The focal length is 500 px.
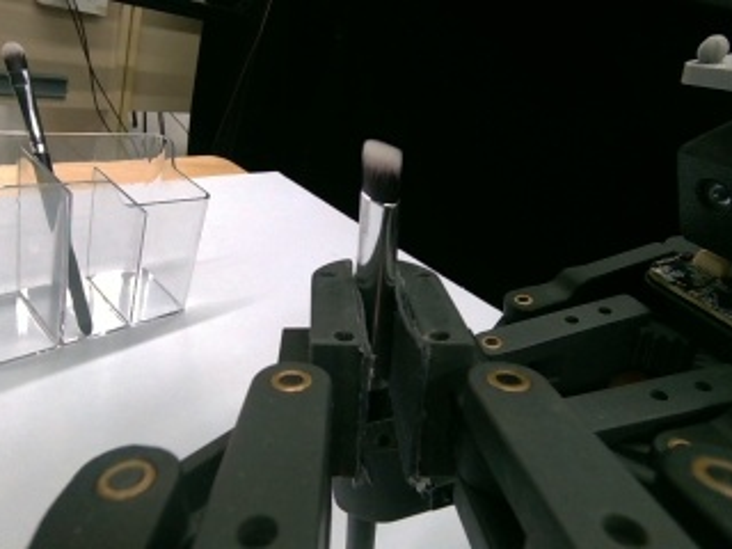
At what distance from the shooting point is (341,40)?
125.1cm

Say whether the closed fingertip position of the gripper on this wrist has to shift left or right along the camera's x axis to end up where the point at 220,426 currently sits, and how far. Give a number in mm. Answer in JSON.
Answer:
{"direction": "left", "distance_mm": 76}

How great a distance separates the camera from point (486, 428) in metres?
0.068

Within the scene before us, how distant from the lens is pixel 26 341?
240 mm

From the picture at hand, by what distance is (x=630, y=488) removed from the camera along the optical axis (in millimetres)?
54

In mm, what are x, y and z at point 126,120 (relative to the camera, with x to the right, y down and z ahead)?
(-733, -474, 1456)

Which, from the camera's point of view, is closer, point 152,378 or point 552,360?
point 552,360

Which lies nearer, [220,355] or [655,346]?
[655,346]

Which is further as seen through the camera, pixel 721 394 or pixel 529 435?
pixel 721 394

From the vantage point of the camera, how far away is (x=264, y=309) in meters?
0.357

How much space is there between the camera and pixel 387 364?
0.313ft

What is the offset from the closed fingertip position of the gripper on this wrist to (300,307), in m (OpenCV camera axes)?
(-0.049, 0.018, 0.262)

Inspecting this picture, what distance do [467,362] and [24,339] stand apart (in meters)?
0.249

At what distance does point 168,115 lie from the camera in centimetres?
170.2

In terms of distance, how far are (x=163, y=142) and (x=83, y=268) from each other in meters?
0.101

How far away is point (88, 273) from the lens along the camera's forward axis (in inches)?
9.73

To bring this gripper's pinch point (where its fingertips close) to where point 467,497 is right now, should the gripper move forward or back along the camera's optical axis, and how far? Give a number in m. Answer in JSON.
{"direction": "back", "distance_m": 0.037}

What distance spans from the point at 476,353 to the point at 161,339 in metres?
0.256

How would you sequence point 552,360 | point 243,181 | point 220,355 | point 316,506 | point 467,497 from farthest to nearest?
point 243,181
point 220,355
point 552,360
point 467,497
point 316,506

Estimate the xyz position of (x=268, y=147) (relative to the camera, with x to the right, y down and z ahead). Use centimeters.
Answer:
(-28.6, -37.2, 143.3)

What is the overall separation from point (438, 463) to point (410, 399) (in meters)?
0.011

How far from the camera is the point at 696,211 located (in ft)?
0.462

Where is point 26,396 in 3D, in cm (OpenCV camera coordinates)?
(-16.6, 6.0, 22.7)

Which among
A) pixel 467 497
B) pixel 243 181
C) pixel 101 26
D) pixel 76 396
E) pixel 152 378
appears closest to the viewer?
pixel 467 497

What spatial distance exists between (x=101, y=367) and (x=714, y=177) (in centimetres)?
27.4

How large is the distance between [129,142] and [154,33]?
52.02 inches

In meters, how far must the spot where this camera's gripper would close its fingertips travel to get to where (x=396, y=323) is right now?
0.022
